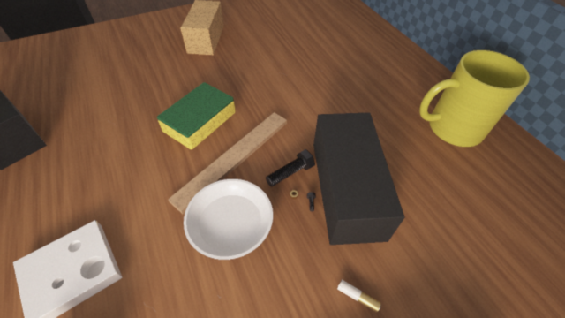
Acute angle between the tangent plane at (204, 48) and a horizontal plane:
90 deg
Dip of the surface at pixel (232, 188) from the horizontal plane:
49 deg
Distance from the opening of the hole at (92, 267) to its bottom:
1.4 cm
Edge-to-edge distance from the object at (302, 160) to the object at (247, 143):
4.7 cm
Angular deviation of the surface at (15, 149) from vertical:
0 deg
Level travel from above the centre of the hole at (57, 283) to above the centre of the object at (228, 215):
18.1 cm
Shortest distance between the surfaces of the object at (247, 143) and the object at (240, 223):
0.8 cm
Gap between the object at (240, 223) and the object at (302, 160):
1.7 cm
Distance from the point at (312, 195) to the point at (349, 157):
6.9 cm
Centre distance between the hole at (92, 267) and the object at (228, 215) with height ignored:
14.8 cm
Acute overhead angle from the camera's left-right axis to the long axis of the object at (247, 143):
50 deg
